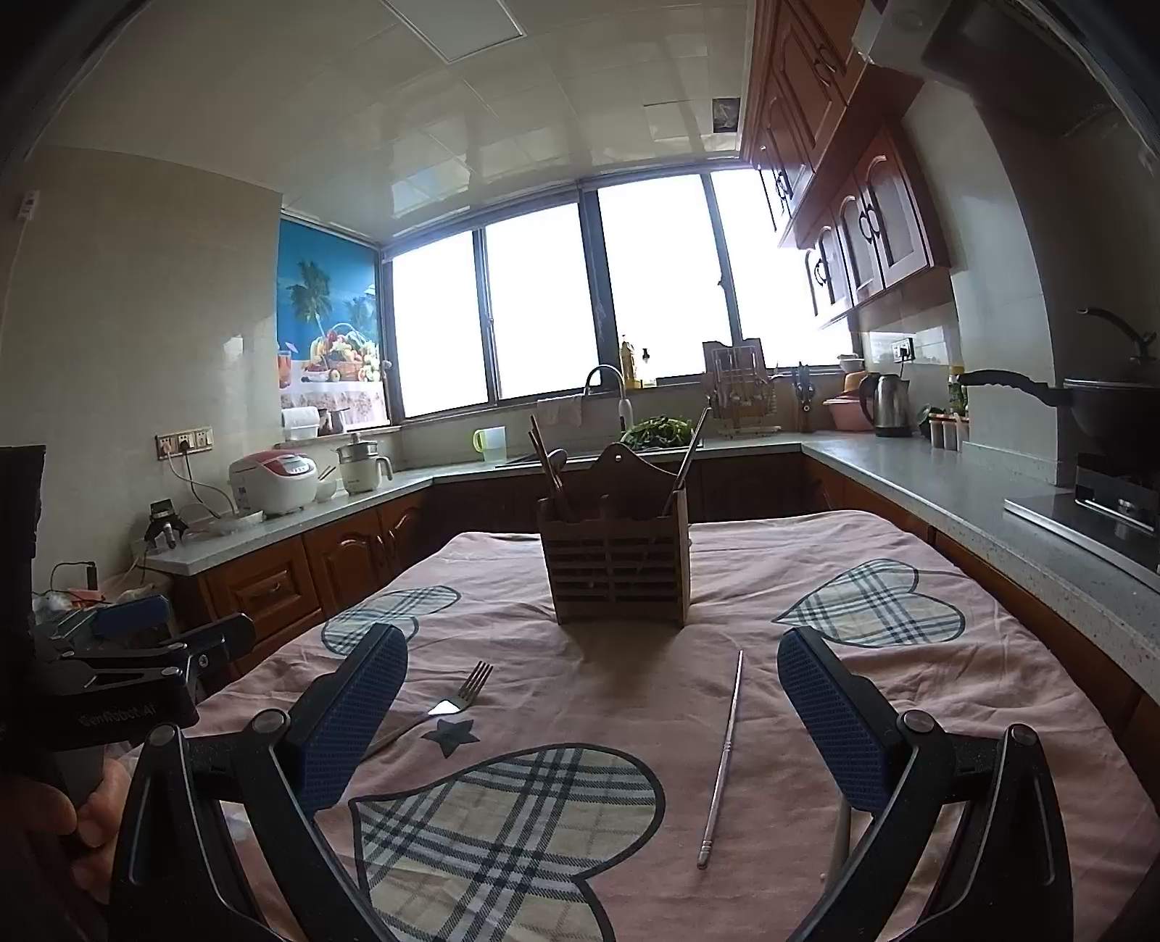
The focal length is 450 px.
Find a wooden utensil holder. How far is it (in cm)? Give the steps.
Position in the image: (626, 570)
Endpoints: (547, 568), (688, 557)
Span in the image = √((688 − 547)² + (568 − 557)²) = 141 px
Actual span ≈ 14.8 cm
Distance = focal length × actual span ÷ span in the image = 450 × 14.8 ÷ 141 = 47.2 cm
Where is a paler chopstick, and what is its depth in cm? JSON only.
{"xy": [726, 747], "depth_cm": 24.9}
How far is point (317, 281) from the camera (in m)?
1.85
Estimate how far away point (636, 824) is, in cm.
20.1
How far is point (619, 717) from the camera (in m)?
0.30
